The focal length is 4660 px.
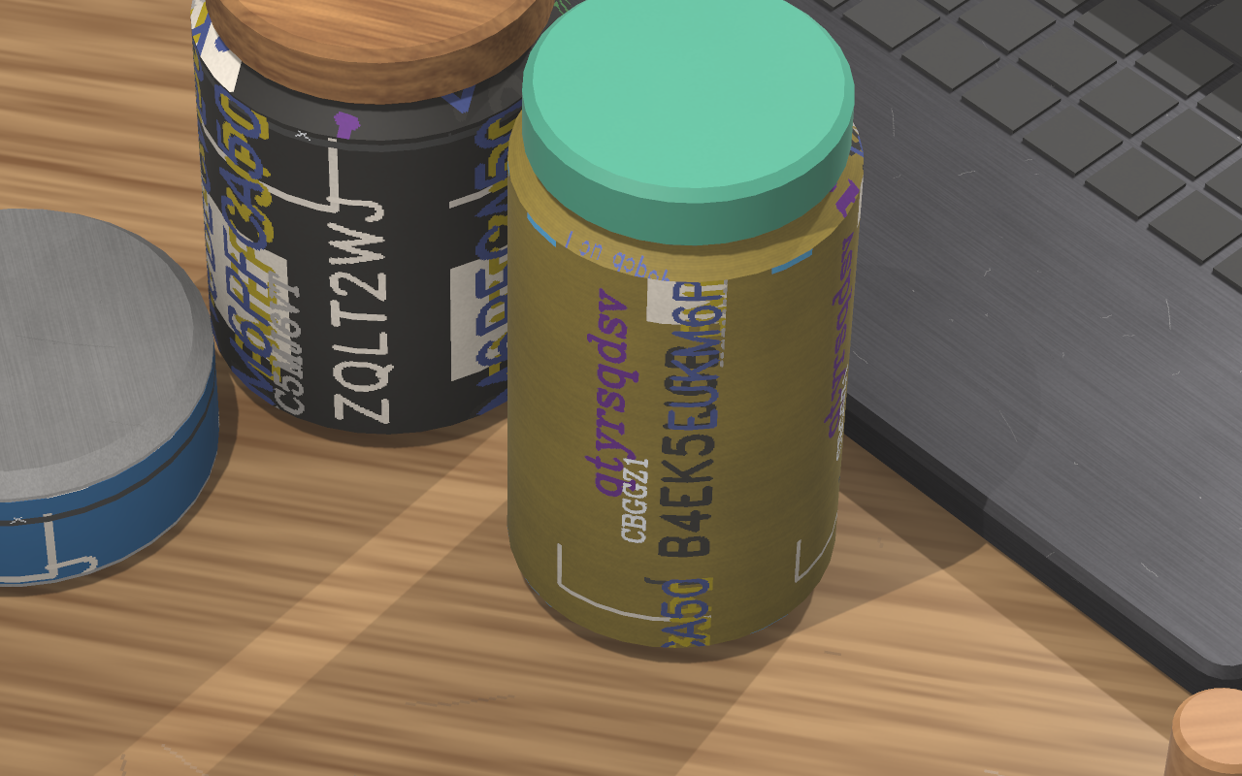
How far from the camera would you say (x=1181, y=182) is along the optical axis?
1.043 meters

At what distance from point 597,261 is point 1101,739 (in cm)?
15.5

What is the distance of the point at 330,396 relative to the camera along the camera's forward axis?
988 mm

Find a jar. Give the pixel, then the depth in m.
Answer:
(679, 314), 0.885 m

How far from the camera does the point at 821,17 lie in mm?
1081

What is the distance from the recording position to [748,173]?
87.0 centimetres

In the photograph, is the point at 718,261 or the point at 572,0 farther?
the point at 572,0

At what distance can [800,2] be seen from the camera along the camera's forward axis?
1084 millimetres

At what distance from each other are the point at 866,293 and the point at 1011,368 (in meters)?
0.038

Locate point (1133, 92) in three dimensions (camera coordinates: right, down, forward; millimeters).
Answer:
(117, -67, 1064)

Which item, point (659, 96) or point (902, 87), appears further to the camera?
point (902, 87)

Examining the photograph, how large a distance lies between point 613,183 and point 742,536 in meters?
0.097

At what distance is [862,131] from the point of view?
3.459ft

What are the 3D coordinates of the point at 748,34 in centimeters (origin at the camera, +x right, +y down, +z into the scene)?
(2.5, -6.8, 89.7)

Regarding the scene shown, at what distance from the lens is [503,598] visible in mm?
971

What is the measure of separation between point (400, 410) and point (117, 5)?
0.160 m

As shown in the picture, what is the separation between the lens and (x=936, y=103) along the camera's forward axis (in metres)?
1.061

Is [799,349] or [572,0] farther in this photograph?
[572,0]
